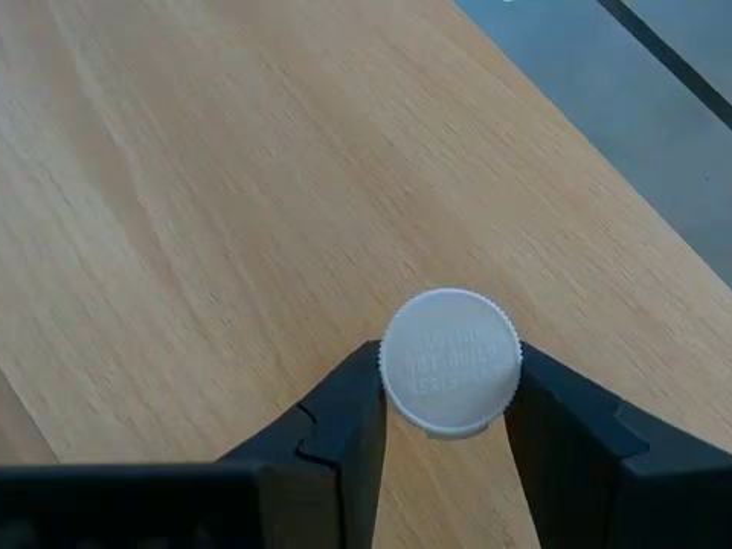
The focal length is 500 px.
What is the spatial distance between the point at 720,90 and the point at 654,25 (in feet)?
0.860

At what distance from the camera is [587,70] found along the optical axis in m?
1.269

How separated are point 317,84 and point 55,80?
8.3 cm

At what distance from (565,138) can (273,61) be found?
0.105 meters

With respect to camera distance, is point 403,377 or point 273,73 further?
point 273,73

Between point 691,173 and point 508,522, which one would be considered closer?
point 508,522

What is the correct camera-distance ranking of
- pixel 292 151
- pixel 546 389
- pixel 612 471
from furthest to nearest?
pixel 292 151, pixel 546 389, pixel 612 471

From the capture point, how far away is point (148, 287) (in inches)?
5.82

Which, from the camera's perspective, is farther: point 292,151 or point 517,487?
point 292,151

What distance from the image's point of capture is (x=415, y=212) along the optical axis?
0.159 metres

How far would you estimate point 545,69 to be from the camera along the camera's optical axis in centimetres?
126.0

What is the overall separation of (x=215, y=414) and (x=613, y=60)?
148.4 centimetres

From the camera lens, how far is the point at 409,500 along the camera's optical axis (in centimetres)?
13.4

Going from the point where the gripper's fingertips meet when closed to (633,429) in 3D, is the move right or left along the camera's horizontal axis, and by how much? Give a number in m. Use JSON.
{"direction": "right", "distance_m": 0.017}

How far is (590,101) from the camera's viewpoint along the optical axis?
124.0cm

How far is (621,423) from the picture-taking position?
0.065m

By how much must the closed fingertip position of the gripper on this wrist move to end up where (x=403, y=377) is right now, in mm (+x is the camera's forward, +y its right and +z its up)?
(-20, -12, 0)

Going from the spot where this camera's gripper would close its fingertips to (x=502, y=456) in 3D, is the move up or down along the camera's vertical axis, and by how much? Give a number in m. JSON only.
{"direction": "down", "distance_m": 0.033}

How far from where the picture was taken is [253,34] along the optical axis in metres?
0.175

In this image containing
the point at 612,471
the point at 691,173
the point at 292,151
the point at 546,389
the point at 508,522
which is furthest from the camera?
the point at 691,173

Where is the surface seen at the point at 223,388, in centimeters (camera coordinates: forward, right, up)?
(14.1, -3.9, -3.2)

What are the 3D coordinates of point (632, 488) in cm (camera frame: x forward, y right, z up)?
(5.4, 3.1, -2.5)

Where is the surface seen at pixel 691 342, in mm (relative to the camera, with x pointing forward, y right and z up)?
(150, 105, -22)

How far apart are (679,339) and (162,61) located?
0.192m

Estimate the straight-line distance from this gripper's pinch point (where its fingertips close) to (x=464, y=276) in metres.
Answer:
0.050

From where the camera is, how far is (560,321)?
0.150 metres

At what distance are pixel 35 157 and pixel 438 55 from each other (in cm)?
13.5
